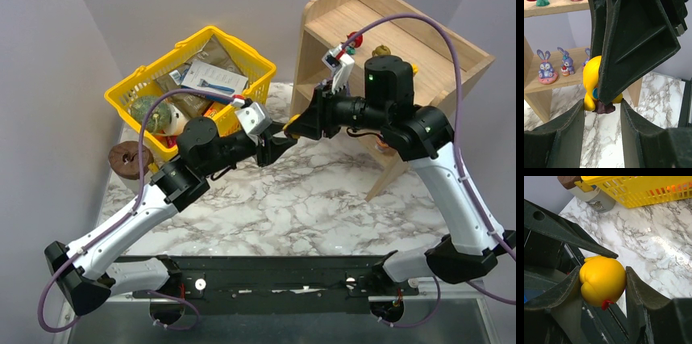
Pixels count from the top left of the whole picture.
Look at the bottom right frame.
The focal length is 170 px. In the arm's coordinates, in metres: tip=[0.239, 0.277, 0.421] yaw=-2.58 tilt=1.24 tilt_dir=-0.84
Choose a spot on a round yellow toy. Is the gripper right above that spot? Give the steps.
Round yellow toy: pixel (602, 279)
Spot straight below the gripper: (605, 269)
Error right in the picture ≈ 0.013 m
Error up in the picture ≈ -0.014 m
Picture right, in the arm's axes = (cos(yaw), sin(yaw)) = (cos(-2.58), sin(-2.58)) = (-0.846, -0.533)
Picture up, in the arm's axes = (-sin(yaw), cos(yaw)) = (0.533, -0.846)
Move = error right × picture right + error up × picture up = 0.013 × (-0.846, -0.533) + (-0.014) × (0.533, -0.846) = (-0.018, 0.005) m
Goal = tip + move = (0.239, 0.277) + (-0.018, 0.005) = (0.221, 0.282) m
Distance to move = √((-0.018)² + 0.005²) = 0.019 m
Lined up (within 0.02 m)? 0.019 < 0.02, so yes
